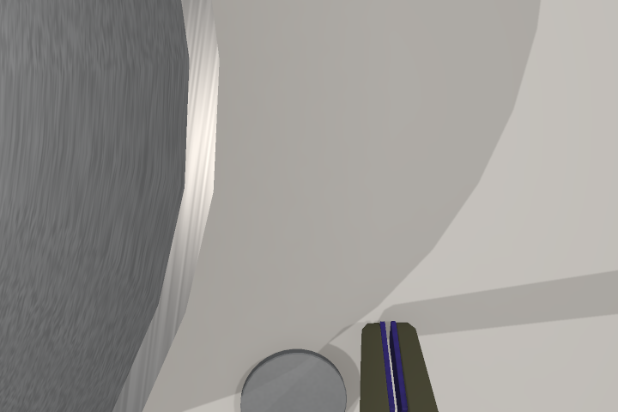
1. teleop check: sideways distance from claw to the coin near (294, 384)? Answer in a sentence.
To be in line with the coin near (294, 384), the fingertips should slide 0.017 m to the left.
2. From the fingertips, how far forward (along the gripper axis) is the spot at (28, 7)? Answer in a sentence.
Looking down the gripper's axis, the fingertips are behind the spot at (28, 7) by 0.012 m.
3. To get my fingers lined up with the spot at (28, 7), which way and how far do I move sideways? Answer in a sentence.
Lining my fingers up with the spot at (28, 7) takes a sideways move of 0.050 m to the left.
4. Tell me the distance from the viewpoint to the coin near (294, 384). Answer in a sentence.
Relative to the camera, the coin near (294, 384) sits at a depth of 0.096 m.
